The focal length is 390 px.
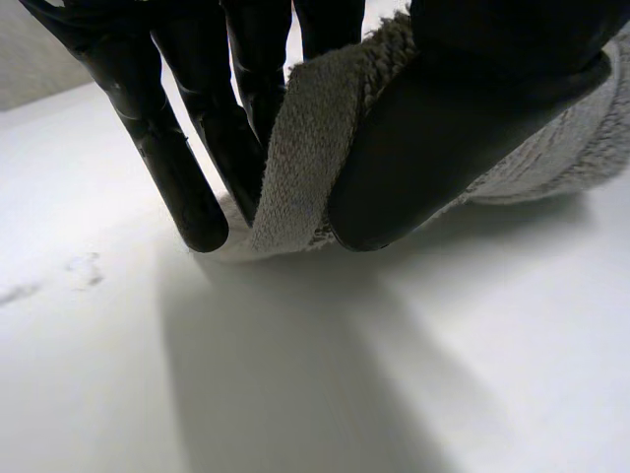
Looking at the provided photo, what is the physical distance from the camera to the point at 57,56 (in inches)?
24.21

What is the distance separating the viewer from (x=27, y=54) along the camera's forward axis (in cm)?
59.8

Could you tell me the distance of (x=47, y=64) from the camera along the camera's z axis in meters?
0.615

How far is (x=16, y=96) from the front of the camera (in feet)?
2.031

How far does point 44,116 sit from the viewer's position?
1.716 feet

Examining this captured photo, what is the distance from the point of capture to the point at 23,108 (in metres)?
0.598
